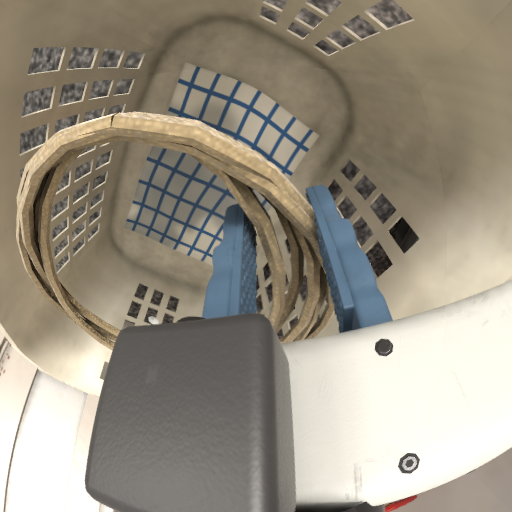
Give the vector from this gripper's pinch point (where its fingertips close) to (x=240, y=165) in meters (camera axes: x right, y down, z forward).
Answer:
(-0.003, -0.010, -0.052)

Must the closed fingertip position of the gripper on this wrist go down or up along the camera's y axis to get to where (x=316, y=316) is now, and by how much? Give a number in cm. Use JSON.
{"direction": "down", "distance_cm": 6.7}

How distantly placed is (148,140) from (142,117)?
10mm

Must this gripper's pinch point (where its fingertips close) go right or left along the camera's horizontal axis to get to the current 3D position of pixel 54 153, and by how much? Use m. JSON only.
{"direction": "left", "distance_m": 0.080}

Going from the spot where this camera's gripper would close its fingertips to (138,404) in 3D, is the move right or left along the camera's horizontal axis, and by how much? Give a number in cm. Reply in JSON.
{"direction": "left", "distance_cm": 1.6}

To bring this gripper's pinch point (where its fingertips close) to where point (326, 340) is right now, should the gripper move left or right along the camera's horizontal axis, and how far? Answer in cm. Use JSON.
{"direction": "right", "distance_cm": 1.8}

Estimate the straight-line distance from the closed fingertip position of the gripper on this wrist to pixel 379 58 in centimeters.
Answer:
18.2

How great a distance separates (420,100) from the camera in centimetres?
14.6

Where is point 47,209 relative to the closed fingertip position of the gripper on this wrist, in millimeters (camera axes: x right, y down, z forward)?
(-117, -5, -33)

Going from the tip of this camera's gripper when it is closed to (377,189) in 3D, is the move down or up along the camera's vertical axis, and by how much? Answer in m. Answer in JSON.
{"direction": "up", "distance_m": 0.049}

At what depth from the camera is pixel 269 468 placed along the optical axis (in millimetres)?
21

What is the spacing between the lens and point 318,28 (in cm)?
14.6

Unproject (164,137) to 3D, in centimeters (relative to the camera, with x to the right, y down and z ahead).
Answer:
(-3.1, -4.1, 7.3)

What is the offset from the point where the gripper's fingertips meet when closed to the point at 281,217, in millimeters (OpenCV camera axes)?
(14, 4, -21)

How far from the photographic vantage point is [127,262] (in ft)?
1.469

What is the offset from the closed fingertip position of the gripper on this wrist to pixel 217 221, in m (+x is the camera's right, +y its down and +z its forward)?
(-0.061, -0.034, 0.257)

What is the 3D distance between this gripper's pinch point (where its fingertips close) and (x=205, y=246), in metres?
0.305

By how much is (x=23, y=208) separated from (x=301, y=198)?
0.470ft

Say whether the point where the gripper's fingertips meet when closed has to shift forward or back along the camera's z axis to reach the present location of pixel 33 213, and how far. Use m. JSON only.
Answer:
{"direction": "back", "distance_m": 0.030}

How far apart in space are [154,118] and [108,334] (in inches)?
9.16
